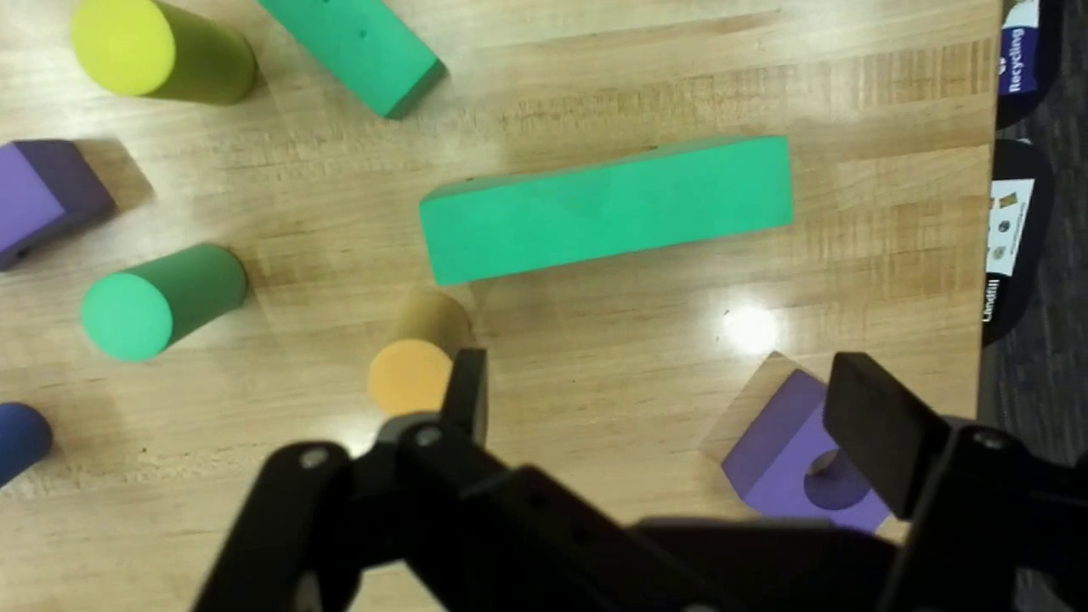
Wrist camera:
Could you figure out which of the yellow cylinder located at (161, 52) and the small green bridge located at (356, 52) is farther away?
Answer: small green bridge
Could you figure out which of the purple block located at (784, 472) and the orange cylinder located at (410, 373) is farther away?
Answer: purple block
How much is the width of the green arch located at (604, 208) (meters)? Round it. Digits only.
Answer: 0.04
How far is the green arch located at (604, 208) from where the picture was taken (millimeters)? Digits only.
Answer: 253
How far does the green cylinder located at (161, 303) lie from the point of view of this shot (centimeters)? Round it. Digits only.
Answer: 26
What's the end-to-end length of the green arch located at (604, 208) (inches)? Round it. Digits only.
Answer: 6
